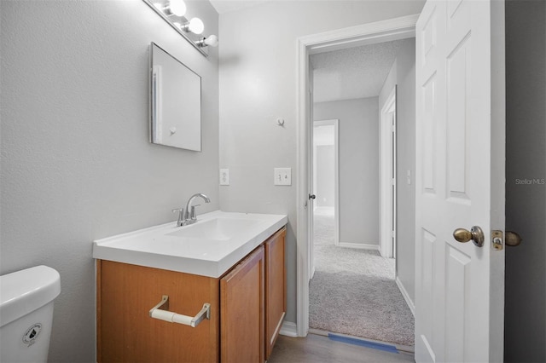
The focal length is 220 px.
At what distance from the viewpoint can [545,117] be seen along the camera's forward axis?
0.76 meters

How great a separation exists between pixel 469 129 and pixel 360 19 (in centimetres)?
106

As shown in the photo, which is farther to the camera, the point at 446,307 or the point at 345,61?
the point at 345,61

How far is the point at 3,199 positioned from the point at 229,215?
1093 millimetres

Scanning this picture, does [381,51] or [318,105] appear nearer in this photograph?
[381,51]

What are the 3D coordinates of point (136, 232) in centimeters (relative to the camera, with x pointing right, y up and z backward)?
(-64, -24, -105)

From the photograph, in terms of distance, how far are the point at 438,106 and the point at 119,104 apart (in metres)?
1.45

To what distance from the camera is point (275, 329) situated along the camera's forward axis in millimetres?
1292

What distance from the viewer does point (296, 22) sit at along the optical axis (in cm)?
155

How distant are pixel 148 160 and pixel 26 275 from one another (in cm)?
62

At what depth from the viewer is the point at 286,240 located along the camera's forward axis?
1562 mm

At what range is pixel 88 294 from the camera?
0.87m

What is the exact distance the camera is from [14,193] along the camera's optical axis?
2.22 ft

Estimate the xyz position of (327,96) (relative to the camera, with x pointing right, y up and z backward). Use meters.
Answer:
(0.83, 1.30, -3.43)

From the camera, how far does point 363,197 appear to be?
3418 mm

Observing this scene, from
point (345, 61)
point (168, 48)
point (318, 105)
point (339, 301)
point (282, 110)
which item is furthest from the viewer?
point (318, 105)

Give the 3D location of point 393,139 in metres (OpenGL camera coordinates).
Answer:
(1.61, 0.56, -2.99)

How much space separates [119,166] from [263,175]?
88 centimetres

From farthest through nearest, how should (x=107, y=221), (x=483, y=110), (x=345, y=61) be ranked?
1. (x=345, y=61)
2. (x=107, y=221)
3. (x=483, y=110)

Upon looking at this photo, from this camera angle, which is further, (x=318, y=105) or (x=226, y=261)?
(x=318, y=105)

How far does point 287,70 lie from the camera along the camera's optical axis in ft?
5.13

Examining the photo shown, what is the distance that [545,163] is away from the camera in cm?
76

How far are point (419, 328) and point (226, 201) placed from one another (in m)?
1.44
